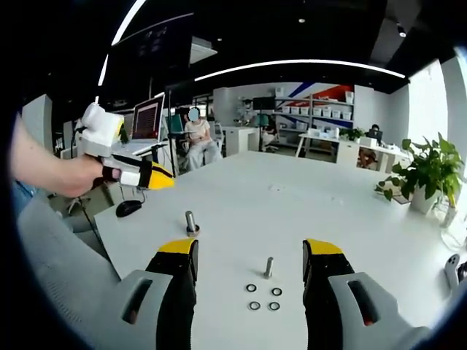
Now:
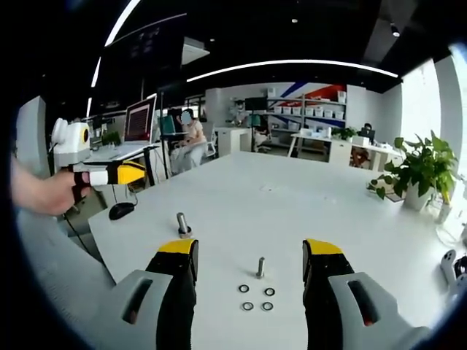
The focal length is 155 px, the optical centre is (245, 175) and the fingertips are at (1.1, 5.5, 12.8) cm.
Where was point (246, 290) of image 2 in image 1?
[253, 290]
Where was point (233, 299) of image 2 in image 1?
[239, 298]
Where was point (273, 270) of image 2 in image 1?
[281, 270]
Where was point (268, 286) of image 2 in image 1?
[276, 286]
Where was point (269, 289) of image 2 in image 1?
[276, 289]
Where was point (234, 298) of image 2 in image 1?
[241, 297]
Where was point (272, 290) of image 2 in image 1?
[279, 290]
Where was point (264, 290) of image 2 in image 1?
[271, 290]
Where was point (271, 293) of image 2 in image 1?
[278, 293]
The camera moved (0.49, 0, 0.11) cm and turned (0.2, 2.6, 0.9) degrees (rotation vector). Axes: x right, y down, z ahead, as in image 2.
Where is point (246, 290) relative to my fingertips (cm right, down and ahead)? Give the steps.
Match in image 1: (253, 290)
Lens distortion: too large to triangulate
Estimated depth ≈ 21.9 cm
Right of the camera ≈ 0.0 cm
Down from the camera ≈ 20.3 cm
Offset = (right, down, depth) - fingertips = (0.0, 20.3, 21.9) - (1.1, 5.5, 12.8) = (-1.1, 14.8, 9.1) cm
Is that point where the fingertips would close? no
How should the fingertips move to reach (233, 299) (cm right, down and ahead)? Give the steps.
Match in image 1: (239, 298)
Lens distortion: too large to triangulate
Estimated depth ≈ 20.1 cm
Right of the camera ≈ -2.2 cm
Down from the camera ≈ 21.0 cm
Offset = (right, down, depth) - fingertips = (-2.2, 21.0, 20.1) - (1.1, 5.5, 12.8) = (-3.3, 15.5, 7.3) cm
Is that point where the fingertips would close? no
